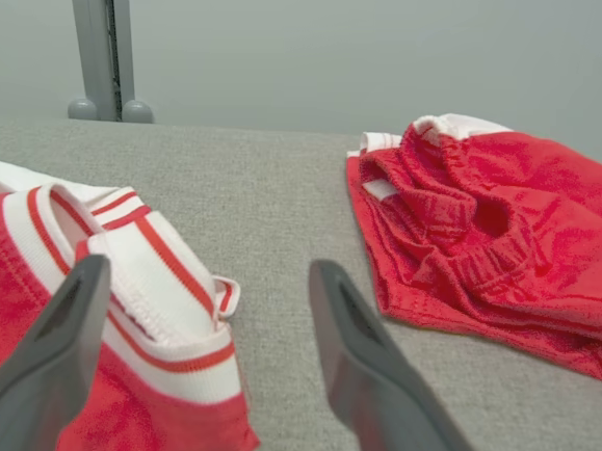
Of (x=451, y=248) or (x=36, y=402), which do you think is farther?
(x=451, y=248)

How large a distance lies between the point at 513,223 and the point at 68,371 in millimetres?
198

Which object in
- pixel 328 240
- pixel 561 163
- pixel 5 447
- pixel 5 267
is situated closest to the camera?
pixel 5 447

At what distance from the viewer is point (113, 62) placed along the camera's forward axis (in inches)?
23.45

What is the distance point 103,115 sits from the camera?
0.622 metres

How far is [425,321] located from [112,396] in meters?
0.133

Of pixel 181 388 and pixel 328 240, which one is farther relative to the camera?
pixel 328 240

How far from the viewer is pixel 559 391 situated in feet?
0.698

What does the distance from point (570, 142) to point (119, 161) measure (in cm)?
59.3

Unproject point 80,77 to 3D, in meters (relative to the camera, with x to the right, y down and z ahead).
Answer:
(-0.267, -0.182, 0.587)

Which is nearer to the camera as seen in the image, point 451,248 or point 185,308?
point 185,308

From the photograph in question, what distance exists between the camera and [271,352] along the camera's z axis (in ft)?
0.658

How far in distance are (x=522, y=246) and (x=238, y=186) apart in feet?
0.482

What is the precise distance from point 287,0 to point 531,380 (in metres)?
0.476

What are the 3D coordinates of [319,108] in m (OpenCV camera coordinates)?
(0.021, -0.145, 0.645)

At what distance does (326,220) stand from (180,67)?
40.6cm

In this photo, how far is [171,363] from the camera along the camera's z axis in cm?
12.3

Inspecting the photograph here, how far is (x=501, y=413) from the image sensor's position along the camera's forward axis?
200mm

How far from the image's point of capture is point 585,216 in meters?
0.264

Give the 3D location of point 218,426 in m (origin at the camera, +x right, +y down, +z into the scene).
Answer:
(-0.021, 0.051, 0.126)

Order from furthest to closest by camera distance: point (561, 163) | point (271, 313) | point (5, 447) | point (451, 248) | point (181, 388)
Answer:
point (561, 163) > point (451, 248) > point (271, 313) > point (181, 388) > point (5, 447)

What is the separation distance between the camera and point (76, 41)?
56.2 centimetres

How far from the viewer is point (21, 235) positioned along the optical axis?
5.98 inches
